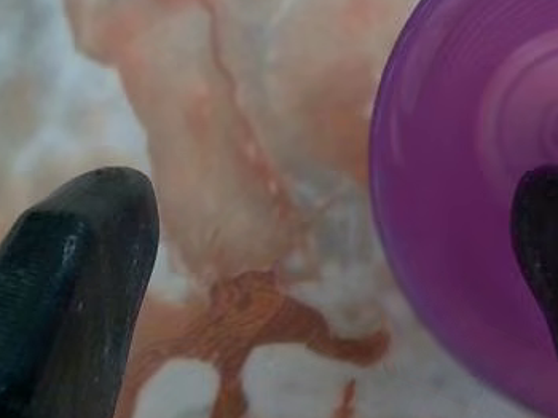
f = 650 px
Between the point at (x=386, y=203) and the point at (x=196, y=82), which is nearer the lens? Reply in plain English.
The nearer one is the point at (x=386, y=203).
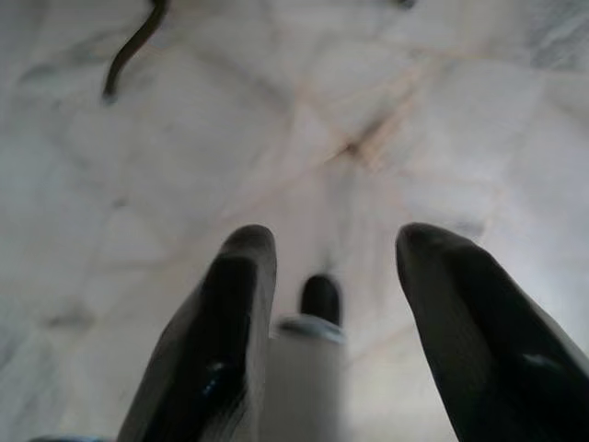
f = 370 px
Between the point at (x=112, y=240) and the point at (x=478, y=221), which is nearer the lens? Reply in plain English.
The nearer one is the point at (x=478, y=221).
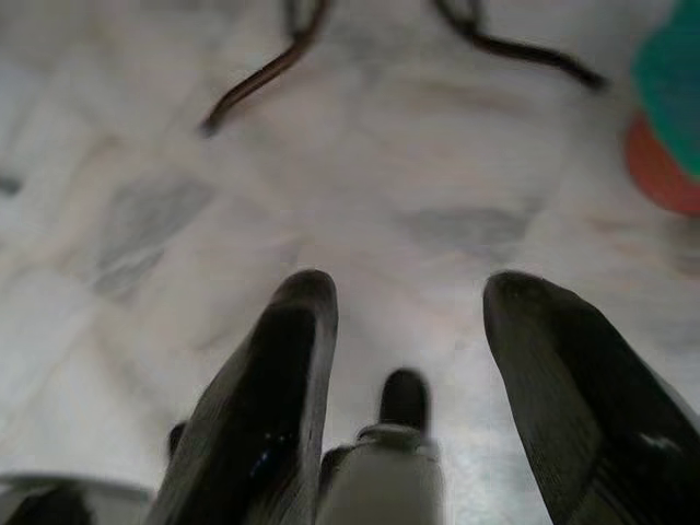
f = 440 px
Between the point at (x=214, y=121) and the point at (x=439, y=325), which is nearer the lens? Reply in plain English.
The nearer one is the point at (x=439, y=325).
